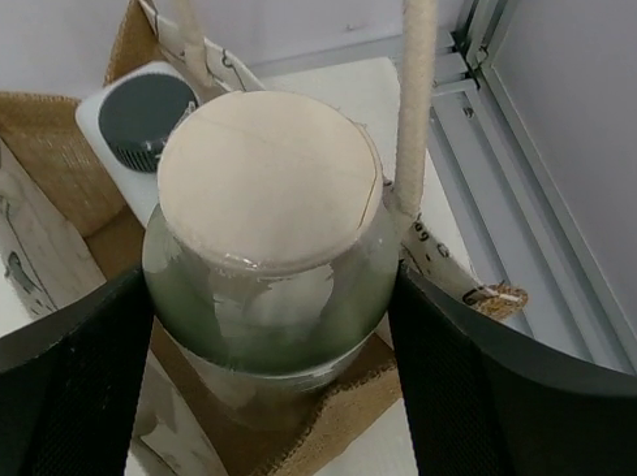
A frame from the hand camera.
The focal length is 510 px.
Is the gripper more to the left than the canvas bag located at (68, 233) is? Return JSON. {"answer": false}
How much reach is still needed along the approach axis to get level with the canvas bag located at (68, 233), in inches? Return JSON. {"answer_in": 3.5}
